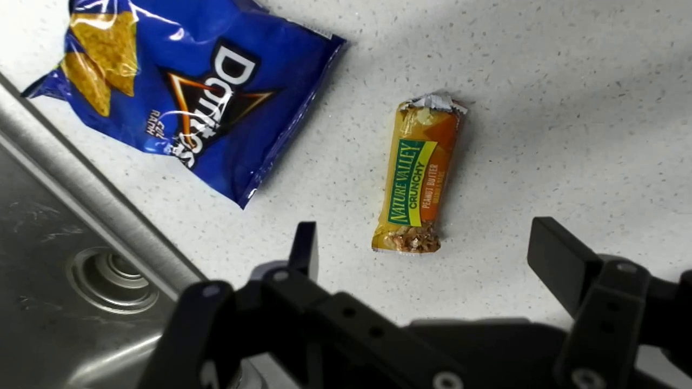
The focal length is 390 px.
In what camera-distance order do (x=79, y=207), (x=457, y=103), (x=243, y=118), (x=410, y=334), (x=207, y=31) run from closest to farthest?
(x=410, y=334) → (x=207, y=31) → (x=243, y=118) → (x=457, y=103) → (x=79, y=207)

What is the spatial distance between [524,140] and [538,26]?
76 mm

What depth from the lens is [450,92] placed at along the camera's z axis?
0.265 metres

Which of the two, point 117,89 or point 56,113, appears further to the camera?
point 56,113

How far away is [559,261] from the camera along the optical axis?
0.137 metres

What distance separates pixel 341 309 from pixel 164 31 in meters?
0.189

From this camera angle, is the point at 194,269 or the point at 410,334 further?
the point at 194,269

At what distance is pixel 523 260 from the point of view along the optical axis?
1.111 feet

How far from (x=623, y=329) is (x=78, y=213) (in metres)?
0.359

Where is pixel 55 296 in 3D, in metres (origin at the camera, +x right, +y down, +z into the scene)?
(-0.402, 0.146, 0.540)

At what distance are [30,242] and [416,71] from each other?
1.715 ft

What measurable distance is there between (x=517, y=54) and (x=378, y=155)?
0.112 m

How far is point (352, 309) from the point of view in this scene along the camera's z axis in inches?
3.58

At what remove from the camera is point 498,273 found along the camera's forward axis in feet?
1.136

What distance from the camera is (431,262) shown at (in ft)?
1.115

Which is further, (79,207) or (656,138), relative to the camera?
(79,207)

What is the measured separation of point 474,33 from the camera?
0.808 ft

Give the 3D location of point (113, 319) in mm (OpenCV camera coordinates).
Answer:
(-337, 184, 562)

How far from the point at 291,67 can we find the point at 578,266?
18.0 cm

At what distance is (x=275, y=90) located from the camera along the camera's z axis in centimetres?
24.0

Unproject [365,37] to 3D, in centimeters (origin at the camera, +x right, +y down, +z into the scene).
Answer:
(1.0, -9.6, 24.7)

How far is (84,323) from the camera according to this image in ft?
1.846

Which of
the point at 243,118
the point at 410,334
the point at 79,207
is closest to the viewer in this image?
the point at 410,334
